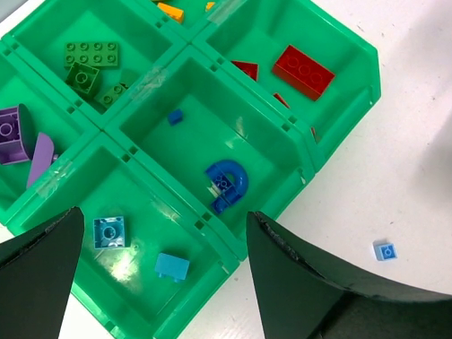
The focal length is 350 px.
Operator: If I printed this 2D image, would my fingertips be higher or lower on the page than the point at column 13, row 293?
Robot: Higher
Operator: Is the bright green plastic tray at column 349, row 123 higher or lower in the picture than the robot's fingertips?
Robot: Higher
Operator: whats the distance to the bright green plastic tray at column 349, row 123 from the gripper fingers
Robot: Around 29.7 cm
